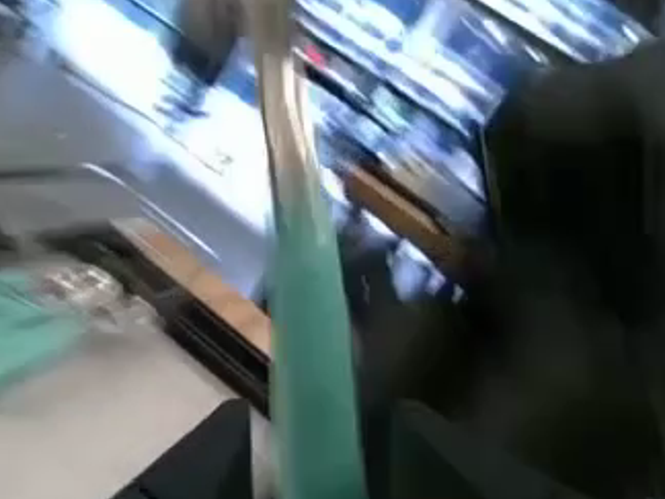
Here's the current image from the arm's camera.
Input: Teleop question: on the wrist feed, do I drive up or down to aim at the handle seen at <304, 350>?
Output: Up.
